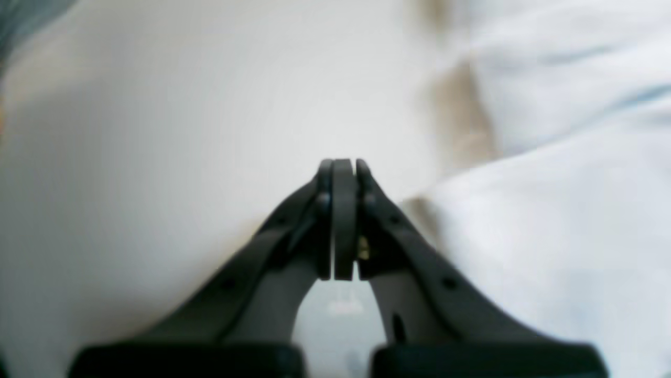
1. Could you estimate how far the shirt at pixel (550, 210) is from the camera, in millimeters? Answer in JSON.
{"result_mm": 147}
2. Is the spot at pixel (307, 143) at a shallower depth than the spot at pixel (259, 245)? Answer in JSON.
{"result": false}
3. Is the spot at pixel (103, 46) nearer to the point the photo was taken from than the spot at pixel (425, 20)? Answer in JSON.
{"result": false}
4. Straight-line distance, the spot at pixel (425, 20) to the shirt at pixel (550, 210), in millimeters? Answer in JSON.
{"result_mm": 133}
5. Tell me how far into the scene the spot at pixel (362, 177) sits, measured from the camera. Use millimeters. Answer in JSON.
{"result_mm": 109}
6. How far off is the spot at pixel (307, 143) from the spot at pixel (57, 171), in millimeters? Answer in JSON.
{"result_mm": 265}
